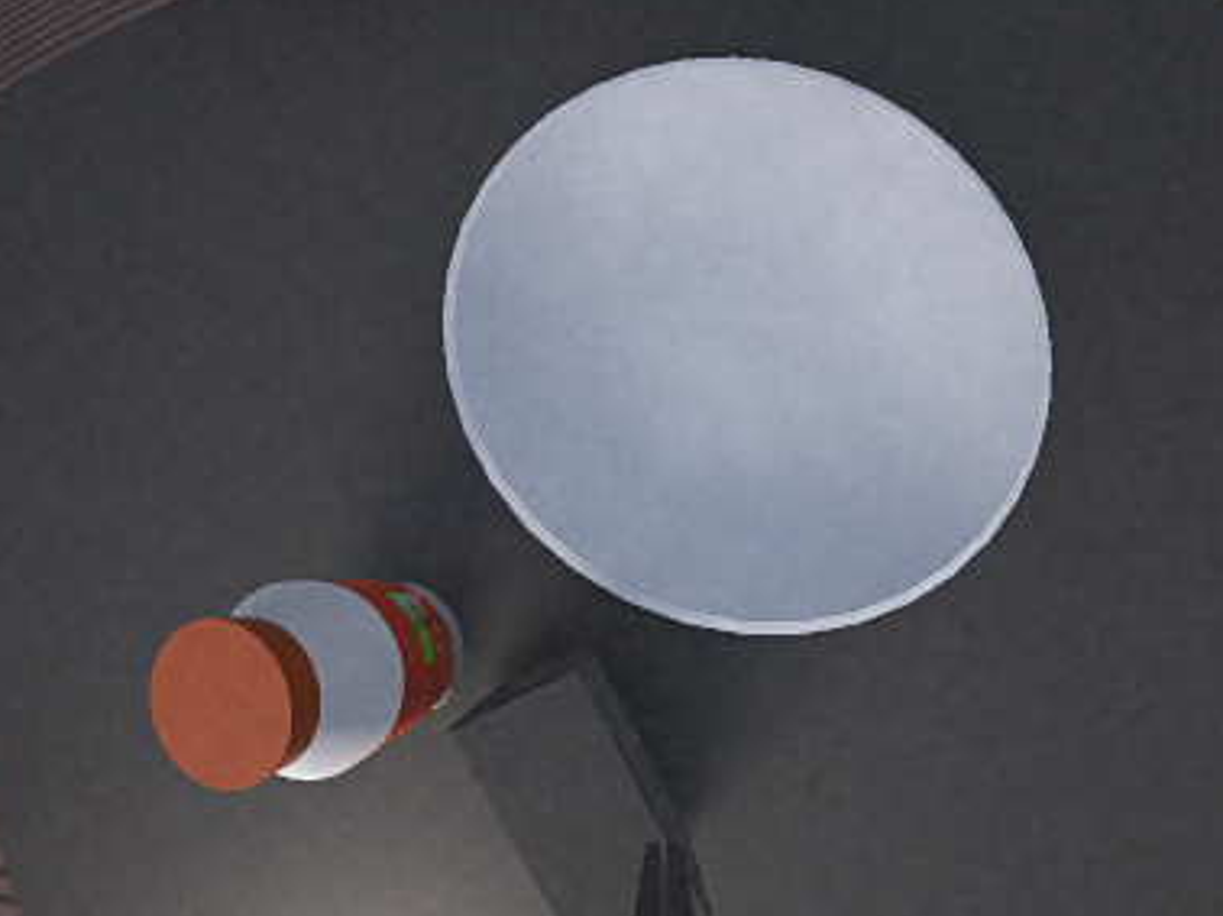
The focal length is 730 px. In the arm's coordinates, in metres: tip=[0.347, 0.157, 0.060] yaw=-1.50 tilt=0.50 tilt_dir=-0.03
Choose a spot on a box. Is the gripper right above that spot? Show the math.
Box: pixel (577, 797)
Where the gripper would land: (642, 740)
Error right in the picture ≈ -0.017 m
Error up in the picture ≈ 0.001 m
Picture right, in the arm's axes = (cos(yaw), sin(yaw)) = (cos(-1.50), sin(-1.50)) = (0.071, -0.997)
Picture up, in the arm's axes = (-sin(yaw), cos(yaw)) = (0.997, 0.071)
Move = error right × picture right + error up × picture up = -0.017 × (0.071, -0.997) + 0.001 × (0.997, 0.071) = (0.000, 0.017) m
New position = tip + move = (0.347, 0.157) + (0.000, 0.017) = (0.347, 0.174) m
Length of the move = √(0.000² + 0.017²) = 0.017 m
Lined up (within 0.02 m)? 0.017 < 0.02, so yes
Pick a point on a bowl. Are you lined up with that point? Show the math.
Bowl: pixel (749, 344)
Where the gripper would land: (642, 740)
Error right in the picture ≈ 0.032 m
Error up in the picture ≈ 0.124 m
Picture right, in the arm's axes = (cos(yaw), sin(yaw)) = (cos(-1.50), sin(-1.50)) = (0.071, -0.997)
Picture up, in the arm's axes = (-sin(yaw), cos(yaw)) = (0.997, 0.071)
Move = error right × picture right + error up × picture up = 0.032 × (0.071, -0.997) + 0.124 × (0.997, 0.071) = (0.126, -0.023) m
New position = tip + move = (0.347, 0.157) + (0.126, -0.023) = (0.473, 0.134) m
Length of the move = √(0.126² + (-0.023)²) = 0.128 m
Lined up (within 0.02 m)? 0.128 ≥ 0.02, so no
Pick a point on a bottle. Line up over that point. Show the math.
Bottle: pixel (302, 681)
Where the gripper would land: (642, 740)
Error right in the picture ≈ -0.063 m
Error up in the picture ≈ 0.031 m
Picture right, in the arm's axes = (cos(yaw), sin(yaw)) = (cos(-1.50), sin(-1.50)) = (0.071, -0.997)
Picture up, in the arm's axes = (-sin(yaw), cos(yaw)) = (0.997, 0.071)
Move = error right × picture right + error up × picture up = -0.063 × (0.071, -0.997) + 0.031 × (0.997, 0.071) = (0.026, 0.065) m
New position = tip + move = (0.347, 0.157) + (0.026, 0.065) = (0.373, 0.222) m
Length of the move = √(0.026² + 0.065²) = 0.070 m
Lined up to begin with (within 0.02 m)? 0.070 ≥ 0.02, so no
